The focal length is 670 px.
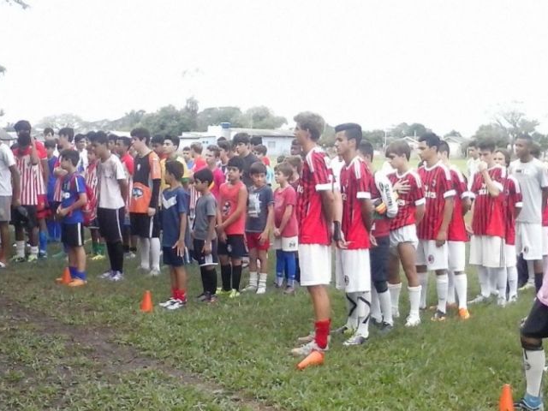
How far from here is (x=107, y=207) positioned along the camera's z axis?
9.72m

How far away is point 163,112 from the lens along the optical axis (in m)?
67.4

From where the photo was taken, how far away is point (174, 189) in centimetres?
839

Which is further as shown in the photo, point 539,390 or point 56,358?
point 56,358

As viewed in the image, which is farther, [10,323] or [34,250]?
[34,250]

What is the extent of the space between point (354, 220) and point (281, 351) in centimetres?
145

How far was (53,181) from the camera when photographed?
11730mm

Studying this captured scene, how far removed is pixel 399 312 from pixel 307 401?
125 inches

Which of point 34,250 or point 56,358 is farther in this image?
point 34,250

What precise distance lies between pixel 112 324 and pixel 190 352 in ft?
4.96

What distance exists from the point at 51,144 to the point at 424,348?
8.92 metres

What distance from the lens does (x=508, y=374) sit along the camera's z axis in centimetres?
573

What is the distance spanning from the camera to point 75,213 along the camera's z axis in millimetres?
9447

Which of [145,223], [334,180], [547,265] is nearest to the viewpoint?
[547,265]

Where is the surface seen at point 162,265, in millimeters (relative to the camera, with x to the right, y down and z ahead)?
(-1872, 997, 11220)

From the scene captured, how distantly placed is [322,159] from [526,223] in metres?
3.76

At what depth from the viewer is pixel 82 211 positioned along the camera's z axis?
9.55 metres

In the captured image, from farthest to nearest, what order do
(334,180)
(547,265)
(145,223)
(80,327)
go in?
(145,223) → (80,327) → (334,180) → (547,265)

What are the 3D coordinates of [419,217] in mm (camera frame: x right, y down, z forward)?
(1620, 128, 7408)

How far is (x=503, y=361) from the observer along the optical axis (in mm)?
6044

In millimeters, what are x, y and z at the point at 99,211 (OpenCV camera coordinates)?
(-2546, 94, 9797)

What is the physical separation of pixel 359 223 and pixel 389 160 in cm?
147

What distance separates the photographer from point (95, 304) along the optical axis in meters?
8.43
